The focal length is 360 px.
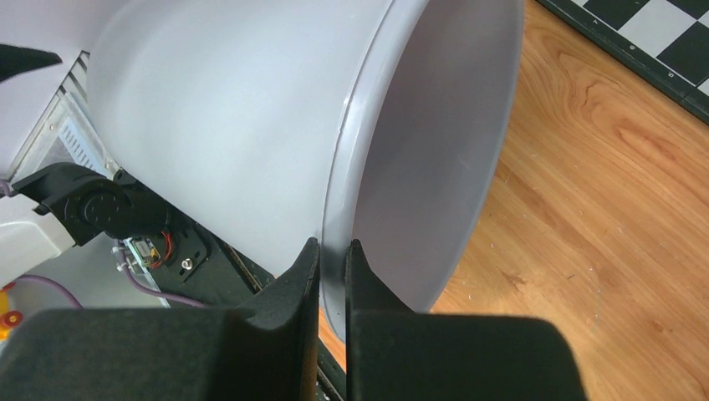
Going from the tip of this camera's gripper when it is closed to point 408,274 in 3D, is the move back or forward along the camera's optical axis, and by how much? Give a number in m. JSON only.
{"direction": "forward", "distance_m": 0.081}

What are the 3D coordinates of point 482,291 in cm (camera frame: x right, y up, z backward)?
(12.6, -9.0, -34.5)

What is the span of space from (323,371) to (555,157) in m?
0.310

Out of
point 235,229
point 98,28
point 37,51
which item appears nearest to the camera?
point 235,229

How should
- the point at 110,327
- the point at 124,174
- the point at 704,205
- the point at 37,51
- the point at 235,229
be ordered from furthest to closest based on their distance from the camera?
1. the point at 124,174
2. the point at 704,205
3. the point at 37,51
4. the point at 235,229
5. the point at 110,327

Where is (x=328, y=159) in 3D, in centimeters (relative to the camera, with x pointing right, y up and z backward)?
(-0.8, 1.4, -12.7)

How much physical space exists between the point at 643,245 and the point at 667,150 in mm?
80

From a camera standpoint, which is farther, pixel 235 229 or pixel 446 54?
pixel 446 54

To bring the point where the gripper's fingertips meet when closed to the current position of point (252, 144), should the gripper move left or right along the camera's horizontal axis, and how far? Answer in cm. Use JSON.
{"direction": "left", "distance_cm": 3.6}

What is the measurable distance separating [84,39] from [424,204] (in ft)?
2.036

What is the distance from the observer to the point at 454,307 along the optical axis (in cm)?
35.4

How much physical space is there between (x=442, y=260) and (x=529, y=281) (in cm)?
13.5

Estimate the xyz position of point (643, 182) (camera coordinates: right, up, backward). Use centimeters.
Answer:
(24.5, 1.3, -29.9)

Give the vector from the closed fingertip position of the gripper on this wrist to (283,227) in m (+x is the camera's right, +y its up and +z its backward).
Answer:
(-0.023, 0.007, -0.003)

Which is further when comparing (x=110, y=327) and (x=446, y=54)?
(x=446, y=54)

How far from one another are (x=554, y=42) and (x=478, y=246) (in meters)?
0.200

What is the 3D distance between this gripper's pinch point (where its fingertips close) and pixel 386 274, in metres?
0.081

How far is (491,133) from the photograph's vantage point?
246mm

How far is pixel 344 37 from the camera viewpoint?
130 millimetres

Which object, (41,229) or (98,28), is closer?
(41,229)

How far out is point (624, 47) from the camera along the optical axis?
288mm

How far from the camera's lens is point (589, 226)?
0.313 metres

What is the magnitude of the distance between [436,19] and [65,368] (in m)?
0.208

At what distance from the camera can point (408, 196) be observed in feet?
0.804

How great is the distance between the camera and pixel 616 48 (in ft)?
0.958

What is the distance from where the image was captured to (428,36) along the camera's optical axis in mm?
200

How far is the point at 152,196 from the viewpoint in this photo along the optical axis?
46.1 centimetres
